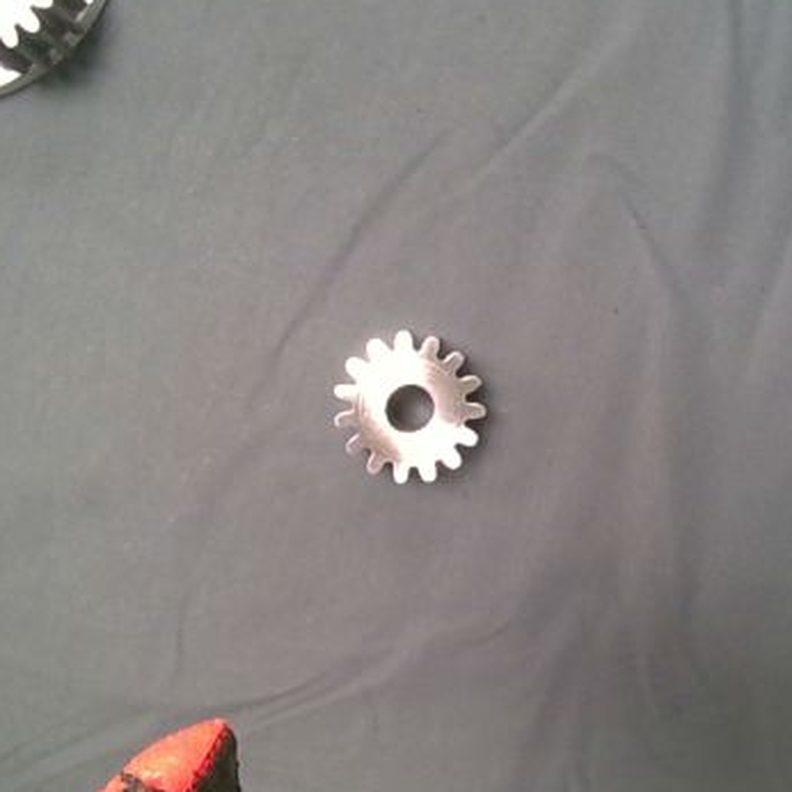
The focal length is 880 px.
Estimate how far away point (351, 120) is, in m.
0.309
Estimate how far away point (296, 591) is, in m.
0.335
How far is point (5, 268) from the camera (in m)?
0.309
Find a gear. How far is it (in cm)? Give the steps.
Location: (397, 371)
Edge pixels: (358, 357), (462, 461)
Size in pixels = sqrt((462 - 358)^2 + (461 - 357)^2) = 147 px
Physical size: about 4.9 cm
Depth = focal length * physical size / size in pixels = 880 * 4.9 / 147 = 29.3 cm
